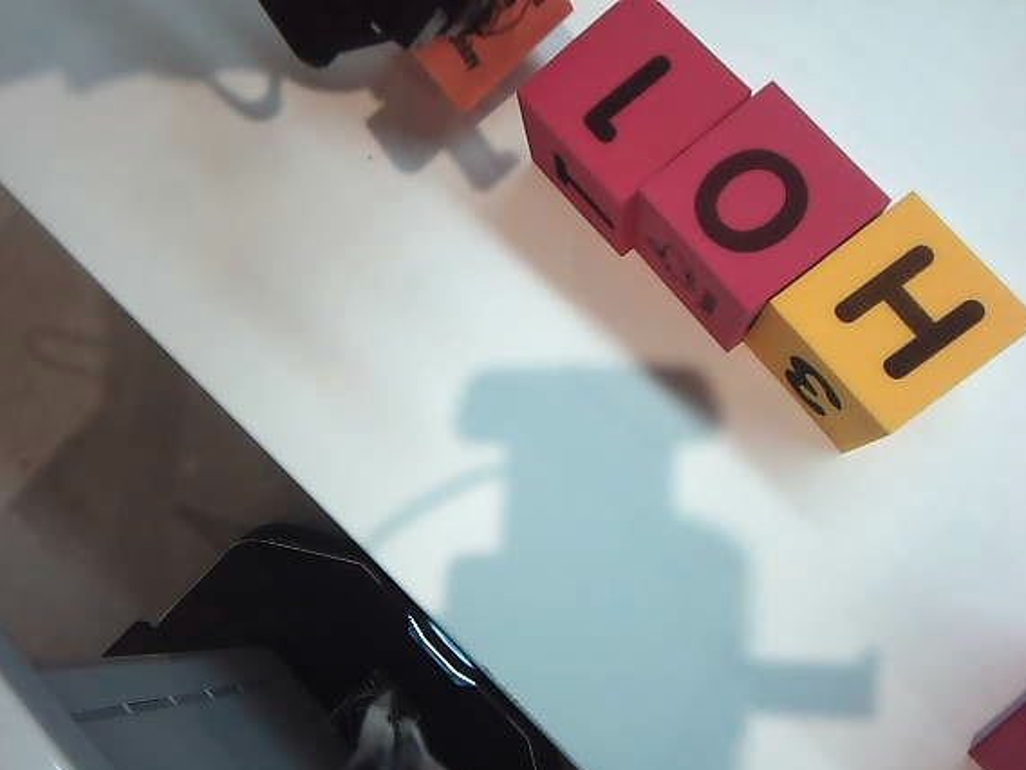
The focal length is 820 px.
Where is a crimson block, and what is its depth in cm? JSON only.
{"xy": [763, 194], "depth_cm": 23.6}
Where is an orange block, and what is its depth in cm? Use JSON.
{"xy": [466, 64], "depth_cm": 26.3}
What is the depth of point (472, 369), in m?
0.299
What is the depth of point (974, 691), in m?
0.259
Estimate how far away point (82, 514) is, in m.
1.131
